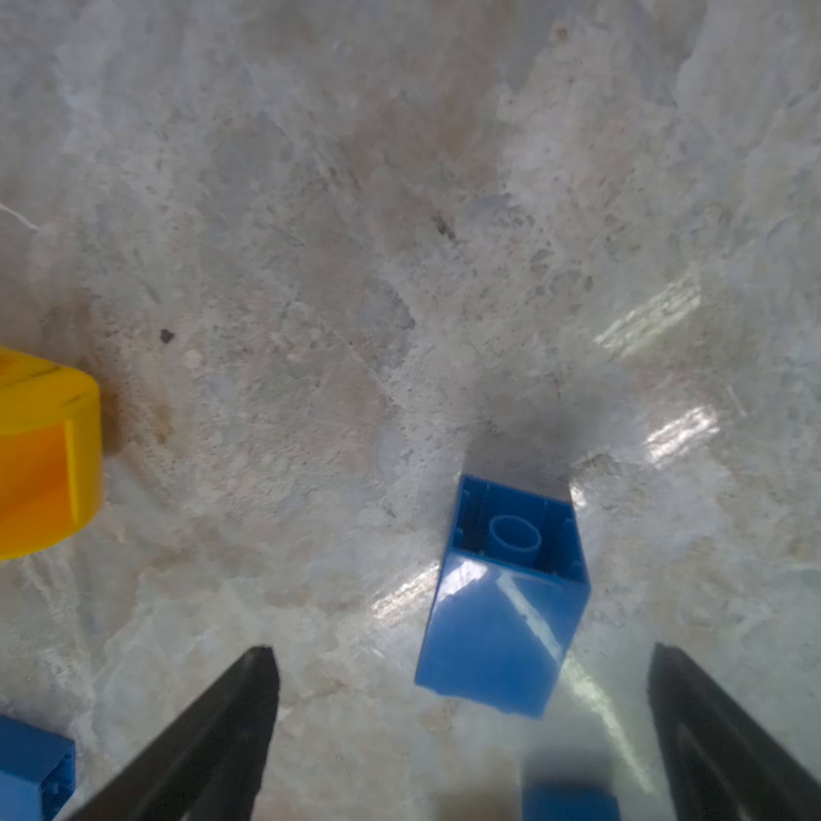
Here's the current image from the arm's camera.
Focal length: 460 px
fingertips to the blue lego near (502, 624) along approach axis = 0.01 m.
